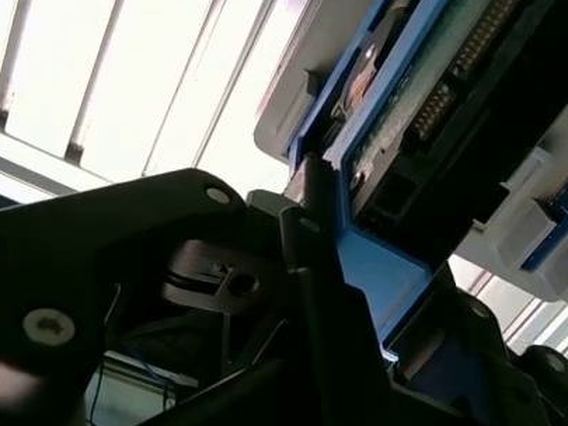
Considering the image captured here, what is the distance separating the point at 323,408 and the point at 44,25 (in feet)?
0.861

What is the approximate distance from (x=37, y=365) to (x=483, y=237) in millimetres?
267

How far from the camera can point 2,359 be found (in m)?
0.066

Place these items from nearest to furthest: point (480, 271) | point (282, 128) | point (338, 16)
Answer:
point (338, 16) < point (282, 128) < point (480, 271)

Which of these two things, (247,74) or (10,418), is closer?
(10,418)

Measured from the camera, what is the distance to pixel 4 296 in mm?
75

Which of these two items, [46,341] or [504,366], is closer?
[46,341]

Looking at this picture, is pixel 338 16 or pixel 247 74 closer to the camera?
pixel 338 16

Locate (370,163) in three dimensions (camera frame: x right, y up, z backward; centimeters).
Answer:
(2.2, 1.2, -14.1)

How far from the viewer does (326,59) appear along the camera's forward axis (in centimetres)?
26.7

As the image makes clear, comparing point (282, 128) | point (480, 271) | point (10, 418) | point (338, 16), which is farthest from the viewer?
point (480, 271)

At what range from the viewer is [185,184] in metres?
0.113

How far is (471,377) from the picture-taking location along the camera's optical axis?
0.327 feet

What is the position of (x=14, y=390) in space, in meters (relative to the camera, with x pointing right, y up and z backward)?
(-0.032, -0.021, -0.067)

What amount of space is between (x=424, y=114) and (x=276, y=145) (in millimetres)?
168

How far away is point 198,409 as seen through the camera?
7.3 cm

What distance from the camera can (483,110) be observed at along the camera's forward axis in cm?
11.6

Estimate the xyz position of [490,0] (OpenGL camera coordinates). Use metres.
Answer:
(0.042, 0.043, -0.113)

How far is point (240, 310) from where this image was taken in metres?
0.112

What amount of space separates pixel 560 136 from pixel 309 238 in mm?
214

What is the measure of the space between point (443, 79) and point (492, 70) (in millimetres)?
10

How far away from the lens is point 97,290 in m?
0.083

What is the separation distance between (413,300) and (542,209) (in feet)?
0.609
